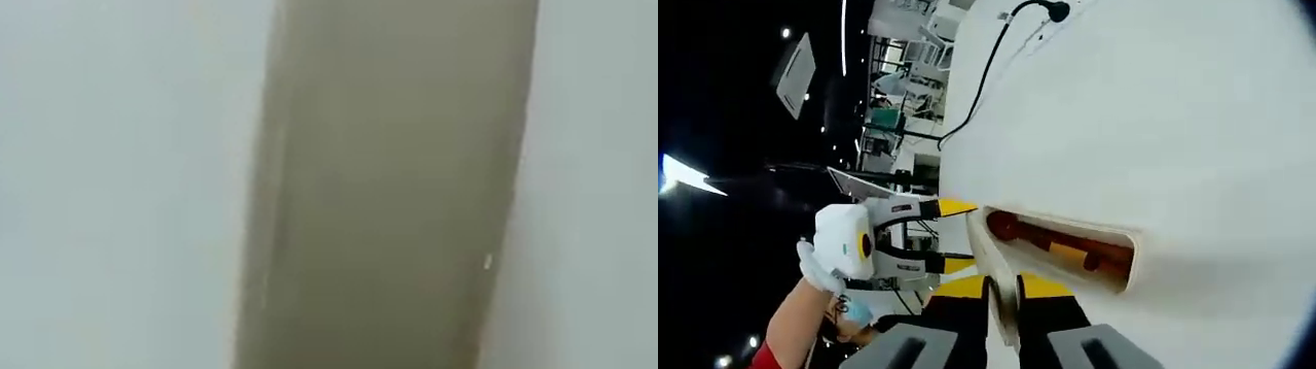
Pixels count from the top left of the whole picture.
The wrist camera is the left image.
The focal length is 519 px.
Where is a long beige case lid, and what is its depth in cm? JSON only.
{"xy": [395, 131], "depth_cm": 9.8}
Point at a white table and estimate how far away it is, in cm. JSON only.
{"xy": [45, 131], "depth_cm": 21.2}
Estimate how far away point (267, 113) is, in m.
0.10
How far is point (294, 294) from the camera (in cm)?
10.1
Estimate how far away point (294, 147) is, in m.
0.10
